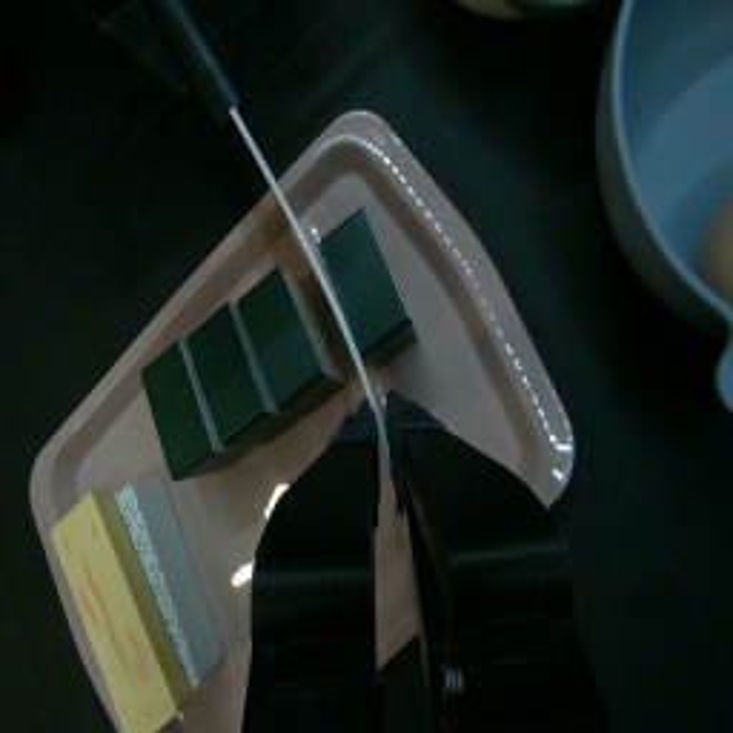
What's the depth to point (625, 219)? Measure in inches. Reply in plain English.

Seen from the camera, point (625, 219) lies at a depth of 6 in.

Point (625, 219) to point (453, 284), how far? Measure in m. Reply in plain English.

The vector from point (625, 219) to point (453, 284) has a length of 0.07 m.

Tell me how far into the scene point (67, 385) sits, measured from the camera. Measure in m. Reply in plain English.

From where the picture was taken, point (67, 385) is about 0.24 m away.

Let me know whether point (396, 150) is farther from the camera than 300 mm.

no

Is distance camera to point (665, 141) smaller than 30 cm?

yes

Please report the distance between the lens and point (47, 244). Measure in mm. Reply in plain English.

The distance from the camera to point (47, 244) is 246 mm.

